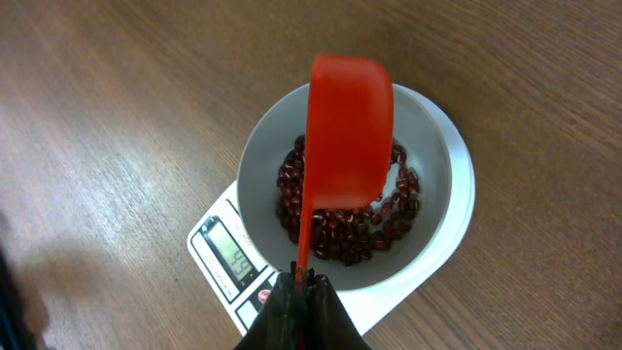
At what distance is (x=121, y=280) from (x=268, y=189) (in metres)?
0.216

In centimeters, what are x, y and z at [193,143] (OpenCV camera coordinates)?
(-11.6, -3.1, 32.0)

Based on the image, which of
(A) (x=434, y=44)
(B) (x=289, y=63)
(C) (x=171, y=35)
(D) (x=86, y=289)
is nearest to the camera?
(A) (x=434, y=44)

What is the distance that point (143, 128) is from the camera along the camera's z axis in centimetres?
34.7

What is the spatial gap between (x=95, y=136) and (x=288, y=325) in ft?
1.315

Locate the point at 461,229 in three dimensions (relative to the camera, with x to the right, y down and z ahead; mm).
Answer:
(98, 36, 201)

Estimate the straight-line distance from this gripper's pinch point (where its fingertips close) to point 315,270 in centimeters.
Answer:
9.9

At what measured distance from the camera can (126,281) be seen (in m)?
0.312

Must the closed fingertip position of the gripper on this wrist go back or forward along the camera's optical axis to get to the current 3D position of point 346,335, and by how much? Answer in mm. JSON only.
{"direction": "back", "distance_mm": 35}

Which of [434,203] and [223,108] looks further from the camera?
[223,108]

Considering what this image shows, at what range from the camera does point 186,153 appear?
32.0 cm

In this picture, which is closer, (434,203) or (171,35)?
(434,203)

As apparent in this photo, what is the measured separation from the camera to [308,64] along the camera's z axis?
0.295 m

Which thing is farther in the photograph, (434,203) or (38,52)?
(38,52)

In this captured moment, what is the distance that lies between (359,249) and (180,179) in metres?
0.203

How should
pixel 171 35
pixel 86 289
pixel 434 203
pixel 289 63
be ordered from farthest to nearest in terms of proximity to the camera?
pixel 171 35 > pixel 86 289 > pixel 289 63 > pixel 434 203

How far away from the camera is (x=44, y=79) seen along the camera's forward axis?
430 millimetres

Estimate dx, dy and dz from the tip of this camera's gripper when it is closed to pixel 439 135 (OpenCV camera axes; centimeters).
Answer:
(6.6, -5.4, 6.4)

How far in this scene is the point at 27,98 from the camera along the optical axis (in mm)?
432

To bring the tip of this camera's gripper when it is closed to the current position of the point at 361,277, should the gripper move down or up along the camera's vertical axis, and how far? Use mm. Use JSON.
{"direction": "down", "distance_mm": 21}

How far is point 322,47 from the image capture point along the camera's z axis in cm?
29.4

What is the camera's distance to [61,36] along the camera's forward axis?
1.432 ft

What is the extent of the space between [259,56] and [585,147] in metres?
0.276

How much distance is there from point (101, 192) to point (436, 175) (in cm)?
34.9

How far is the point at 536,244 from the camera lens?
209 millimetres

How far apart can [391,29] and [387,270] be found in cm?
21.2

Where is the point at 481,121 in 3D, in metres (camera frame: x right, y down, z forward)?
(0.130, -0.040, 0.236)
